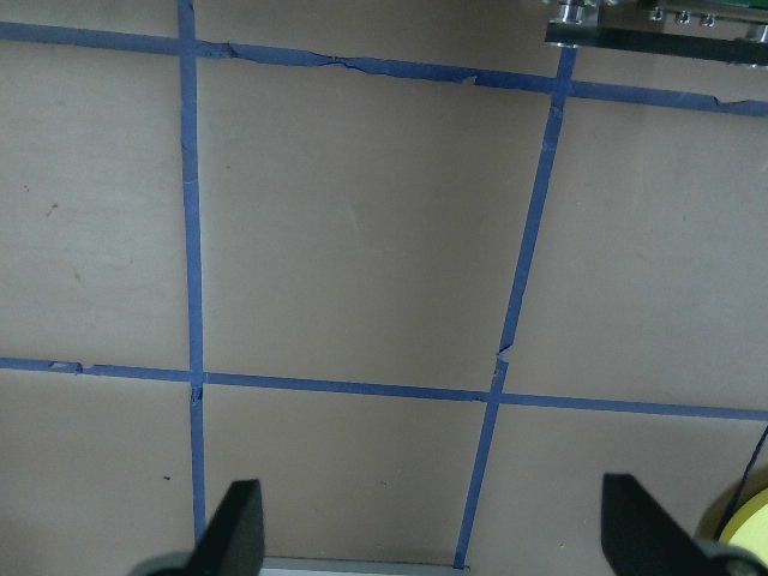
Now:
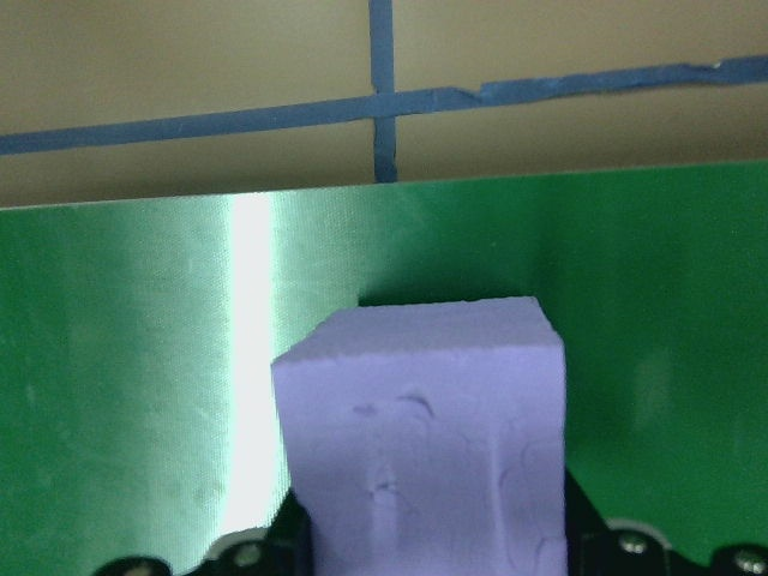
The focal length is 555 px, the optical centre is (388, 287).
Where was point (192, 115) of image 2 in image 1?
out of view
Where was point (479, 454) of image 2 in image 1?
out of view
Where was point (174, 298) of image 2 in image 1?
out of view
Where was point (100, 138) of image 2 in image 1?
out of view
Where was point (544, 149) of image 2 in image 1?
out of view
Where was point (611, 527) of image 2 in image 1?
on the gripper
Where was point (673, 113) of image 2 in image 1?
out of view
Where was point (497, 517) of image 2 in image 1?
out of view
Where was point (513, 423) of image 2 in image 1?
out of view
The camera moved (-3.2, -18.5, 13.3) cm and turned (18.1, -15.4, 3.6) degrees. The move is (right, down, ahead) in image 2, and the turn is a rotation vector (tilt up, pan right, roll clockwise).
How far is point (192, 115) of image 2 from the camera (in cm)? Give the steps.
Same point in image 1: out of view, so can't triangulate
Depth ≈ 26.4 cm
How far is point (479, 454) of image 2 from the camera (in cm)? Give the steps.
Same point in image 1: out of view, so can't triangulate
Depth ≈ 12.3 cm
